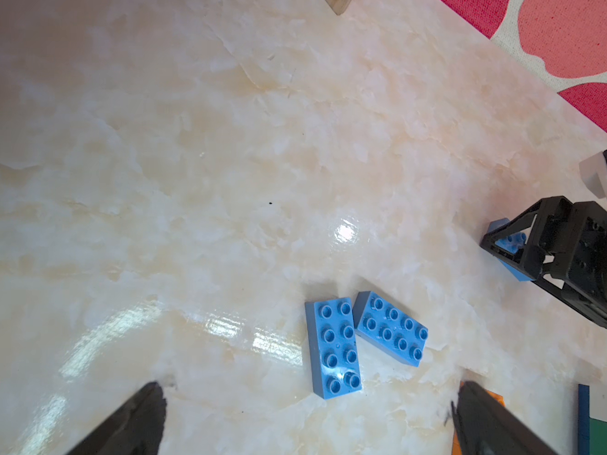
To grasp the blue lego brick located at (335, 373), the jaws have to slide right.
In the gripper's forward direction, the gap from the tips to the blue lego brick located at (335, 373) measures ninety millimetres.
